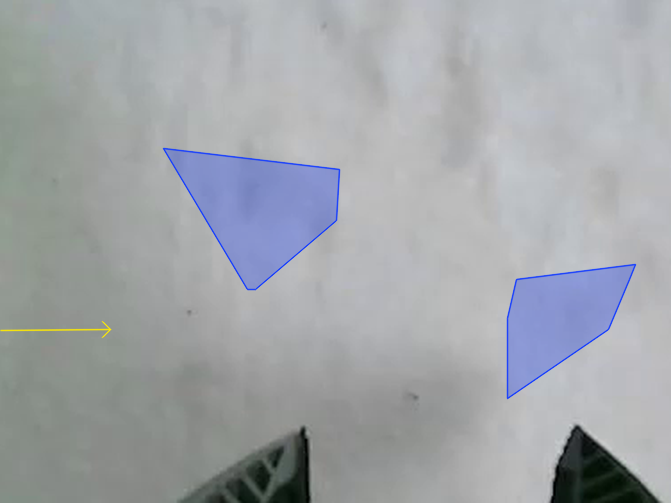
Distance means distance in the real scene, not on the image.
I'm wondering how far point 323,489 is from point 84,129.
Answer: 79 millimeters
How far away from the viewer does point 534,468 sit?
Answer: 132 millimeters
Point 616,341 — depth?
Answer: 131 millimeters
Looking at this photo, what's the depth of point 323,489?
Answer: 139 millimeters
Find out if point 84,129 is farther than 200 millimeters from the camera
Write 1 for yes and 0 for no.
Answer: 0
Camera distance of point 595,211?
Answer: 133 millimeters
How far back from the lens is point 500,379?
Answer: 134 millimeters
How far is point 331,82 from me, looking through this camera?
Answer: 143 millimeters
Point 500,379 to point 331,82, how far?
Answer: 58 millimeters
